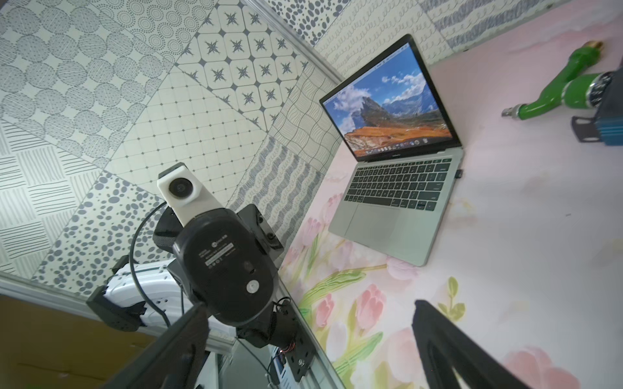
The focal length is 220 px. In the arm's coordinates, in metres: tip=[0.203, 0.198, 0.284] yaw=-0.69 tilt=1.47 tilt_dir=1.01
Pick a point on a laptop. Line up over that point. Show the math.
Laptop: pixel (384, 108)
Going straight down, the gripper lands: below the picture
Error right in the picture ≈ 0.068 m
Error up in the picture ≈ 0.415 m
Picture right, in the arm's axes = (cos(yaw), sin(yaw)) = (cos(-0.69), sin(-0.69)) = (0.771, -0.637)
Picture up, in the arm's axes = (-sin(yaw), cos(yaw)) = (0.637, 0.771)
Move = error right × picture right + error up × picture up = 0.068 × (0.771, -0.637) + 0.415 × (0.637, 0.771) = (0.317, 0.277) m
New position = tip + move = (0.203, 0.198) + (0.317, 0.277) = (0.520, 0.475) m
Distance to move = √(0.317² + 0.277²) = 0.421 m
Lined up already (within 0.02 m)? 0.421 ≥ 0.02, so no
